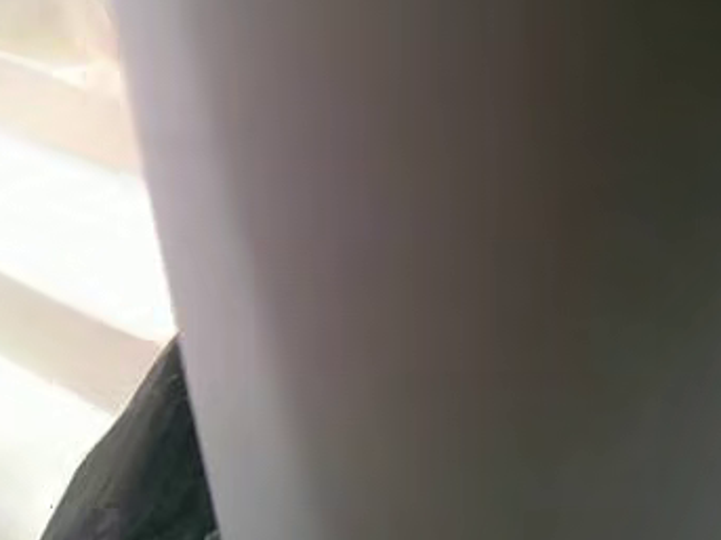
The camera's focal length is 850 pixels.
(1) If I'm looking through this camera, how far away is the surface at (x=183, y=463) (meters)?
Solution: 0.064 m.
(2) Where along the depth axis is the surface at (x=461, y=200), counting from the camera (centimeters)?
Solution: 5.0 cm.
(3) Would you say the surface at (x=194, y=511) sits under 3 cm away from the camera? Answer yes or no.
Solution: No.
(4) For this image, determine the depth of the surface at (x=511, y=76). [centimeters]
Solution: 4.6 cm.
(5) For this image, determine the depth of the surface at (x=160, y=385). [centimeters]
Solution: 6.8 cm.
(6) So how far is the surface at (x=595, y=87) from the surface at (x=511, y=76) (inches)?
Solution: 0.2 in.
